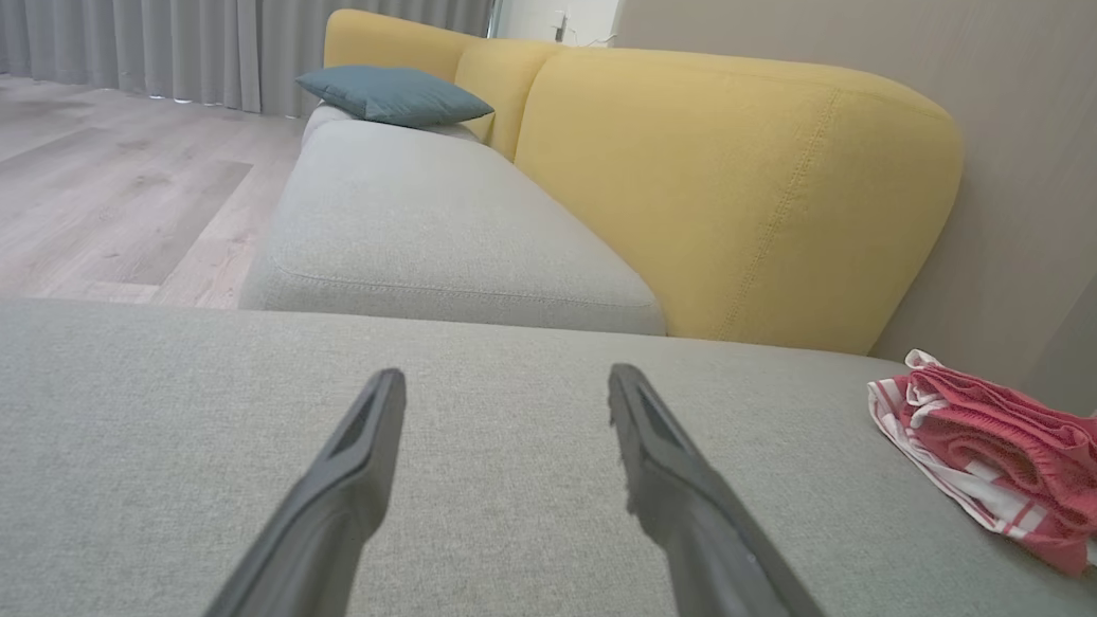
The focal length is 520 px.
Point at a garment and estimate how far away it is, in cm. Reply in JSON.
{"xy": [1023, 464], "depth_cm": 32.6}
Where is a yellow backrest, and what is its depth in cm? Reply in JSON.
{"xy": [737, 178], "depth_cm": 68.6}
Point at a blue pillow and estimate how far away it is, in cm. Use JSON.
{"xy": [393, 96], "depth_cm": 156.9}
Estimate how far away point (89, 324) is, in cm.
36.3
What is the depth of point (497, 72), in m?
1.87
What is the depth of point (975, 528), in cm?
33.8
